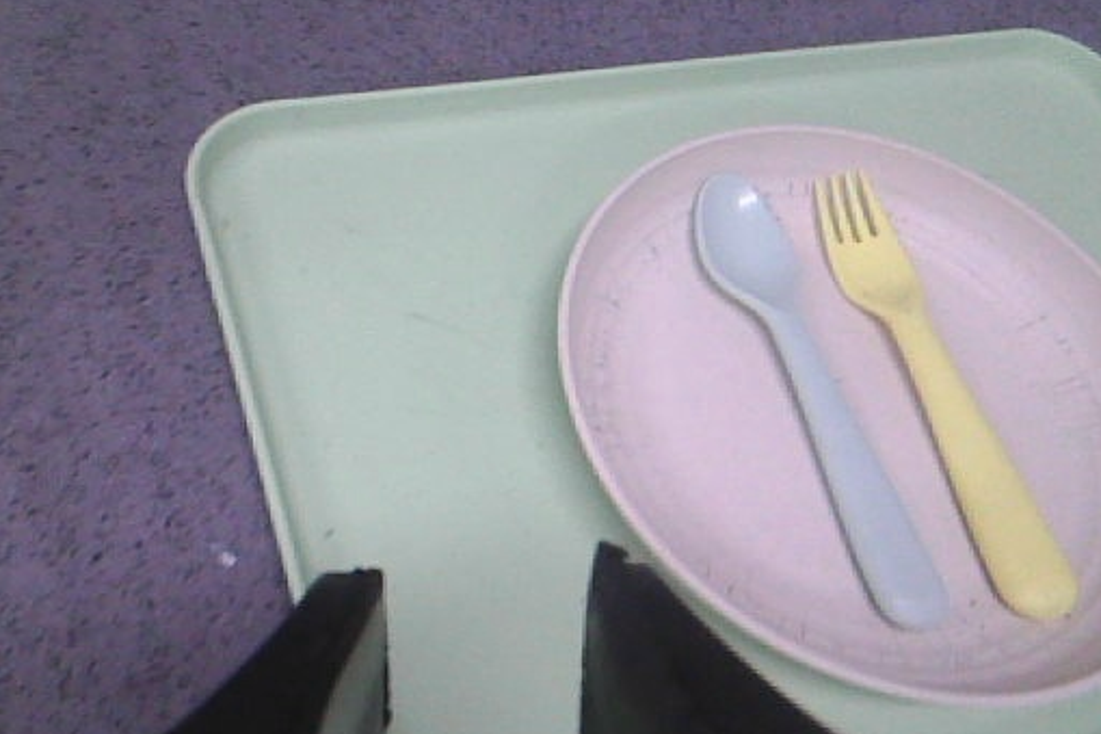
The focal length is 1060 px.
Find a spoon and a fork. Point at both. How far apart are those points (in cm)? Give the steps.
Spoon: at (749, 258), depth: about 34.9 cm
Fork: at (1017, 546), depth: about 30.6 cm
Difference in the image plane: about 11.0 cm
Depth difference = 34.9 - 30.6 = 4.3 cm
Straight-line distance = sqrt(difference in the image plane^2 + depth difference^2) = sqrt(11.0^2 + 4.3^2) = 11.8 cm
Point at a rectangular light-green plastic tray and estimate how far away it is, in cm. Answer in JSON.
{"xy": [388, 232], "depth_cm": 34.2}
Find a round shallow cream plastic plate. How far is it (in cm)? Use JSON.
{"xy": [682, 405], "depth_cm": 32.3}
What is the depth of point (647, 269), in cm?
34.5
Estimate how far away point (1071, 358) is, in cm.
35.1
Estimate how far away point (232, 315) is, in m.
0.306
